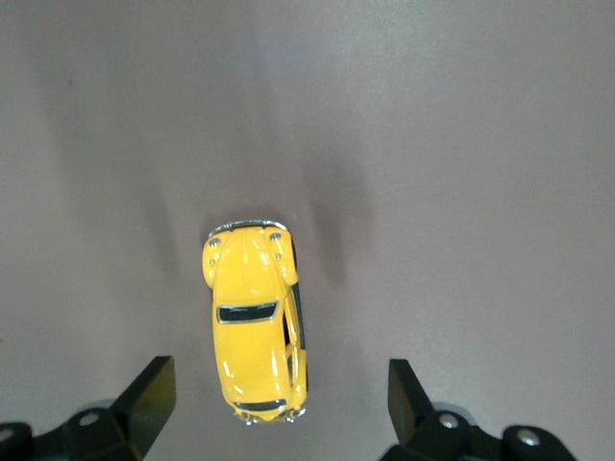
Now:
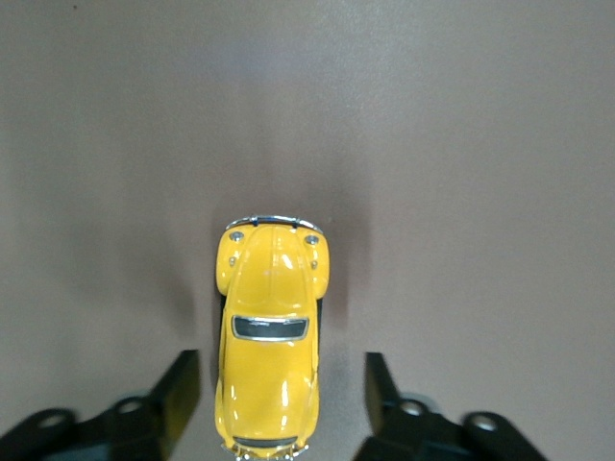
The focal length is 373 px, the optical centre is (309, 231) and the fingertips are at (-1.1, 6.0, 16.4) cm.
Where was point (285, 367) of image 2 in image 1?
[262, 343]
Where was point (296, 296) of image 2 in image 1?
[265, 284]
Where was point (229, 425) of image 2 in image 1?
[229, 394]
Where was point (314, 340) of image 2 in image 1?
[287, 319]
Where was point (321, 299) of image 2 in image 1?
[296, 284]
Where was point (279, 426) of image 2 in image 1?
[272, 392]
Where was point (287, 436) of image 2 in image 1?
[276, 399]
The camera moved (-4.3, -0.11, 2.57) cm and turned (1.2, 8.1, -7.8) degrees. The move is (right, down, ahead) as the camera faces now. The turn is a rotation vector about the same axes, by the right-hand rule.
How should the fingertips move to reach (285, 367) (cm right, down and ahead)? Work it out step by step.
Same point in image 1: (262, 343)
Lens distortion: small
Corrected for the turn = (262, 343) rotated by (-1.2, -8.1, 7.8) degrees = (191, 344)
Disparity in x = 191 - 285 = -94 px
Pixels from centre = 191 - 309 = -118 px
Depth = (focal length · move right - pixels from centre · move ahead) / disparity = (373 · (-4.3) - (-118) · 2.57) / (-94) = (-1603.9 - (-303.26)) / (-94) = -1300.64 / (-94) = 13.8 cm
Right of the camera = (x - centre x) · depth / focal length = (285 - 309) · 13.8 / 373 = -0.9 cm
Down from the camera = (y - centre y) · depth / focal length = (367 - 231) · 13.8 / 373 = 5.0 cm
Offset = (right, down, depth) - fingertips = (-0.9, 5.0, 13.8) - (-1.1, 6.0, 16.4) = (0.2, -1.0, -2.6) cm
If I closed now, would that point be between the fingertips? maybe
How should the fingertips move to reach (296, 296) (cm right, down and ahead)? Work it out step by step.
Same point in image 1: (265, 284)
Lens distortion: small
Corrected for the turn = (265, 284) rotated by (-1.2, -8.1, 7.8) degrees = (203, 283)
Disparity in x = 203 - 296 = -93 px
Pixels from centre = 203 - 309 = -106 px
Depth = (focal length · move right - pixels from centre · move ahead) / disparity = (373 · (-4.3) - (-106) · 2.57) / (-93) = (-1603.9 - (-272.42)) / (-93) = -1331.48 / (-93) = 14.3 cm
Right of the camera = (x - centre x) · depth / focal length = (296 - 309) · 14.3 / 373 = -0.5 cm
Down from the camera = (y - centre y) · depth / focal length = (296 - 231) · 14.3 / 373 = 2.5 cm
Offset = (right, down, depth) - fingertips = (-0.5, 2.5, 14.3) - (-1.1, 6.0, 16.4) = (0.6, -3.5, -2.1) cm
If I closed now, would that point be between the fingertips? no
